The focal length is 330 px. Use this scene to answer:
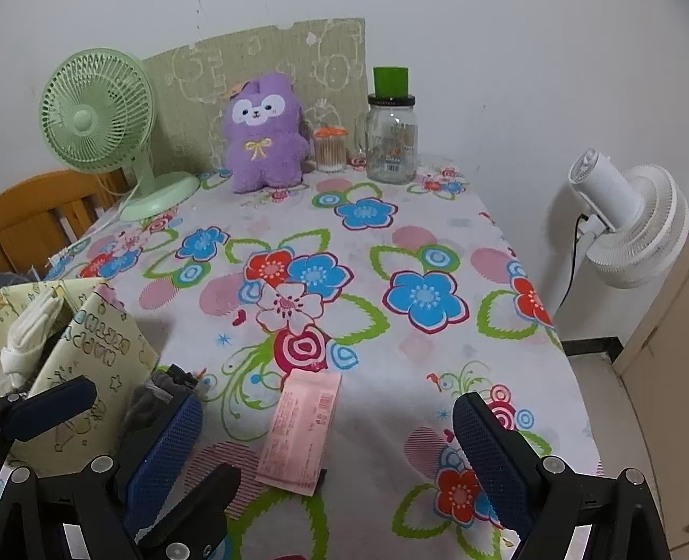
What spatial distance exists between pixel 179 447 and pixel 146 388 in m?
0.146

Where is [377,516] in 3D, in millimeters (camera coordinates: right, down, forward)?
(22, 140, 158)

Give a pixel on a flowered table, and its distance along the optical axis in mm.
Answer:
(436, 239), 378 mm

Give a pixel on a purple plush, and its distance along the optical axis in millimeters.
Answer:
(265, 135), 475 millimeters

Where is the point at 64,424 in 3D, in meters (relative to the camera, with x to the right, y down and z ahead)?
(-0.174, 0.086, 0.132)

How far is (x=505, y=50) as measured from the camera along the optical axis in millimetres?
454

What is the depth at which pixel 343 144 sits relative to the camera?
1.749ft

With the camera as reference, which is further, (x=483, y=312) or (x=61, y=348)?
(x=483, y=312)

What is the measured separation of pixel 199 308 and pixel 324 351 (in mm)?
141

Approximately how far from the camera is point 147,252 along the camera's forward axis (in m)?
0.400

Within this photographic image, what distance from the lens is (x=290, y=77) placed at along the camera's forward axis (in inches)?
20.34

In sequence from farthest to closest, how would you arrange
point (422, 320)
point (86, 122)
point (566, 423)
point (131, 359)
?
1. point (86, 122)
2. point (422, 320)
3. point (131, 359)
4. point (566, 423)

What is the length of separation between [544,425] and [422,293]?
0.544ft

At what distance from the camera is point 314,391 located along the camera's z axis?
22.3 centimetres

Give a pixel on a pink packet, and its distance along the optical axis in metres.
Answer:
(303, 430), 0.199 metres

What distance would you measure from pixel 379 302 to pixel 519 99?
1.795 feet

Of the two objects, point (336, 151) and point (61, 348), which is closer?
point (61, 348)

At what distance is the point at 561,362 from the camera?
234 mm

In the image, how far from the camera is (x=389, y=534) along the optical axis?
0.488 feet

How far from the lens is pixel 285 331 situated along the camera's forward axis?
275 millimetres
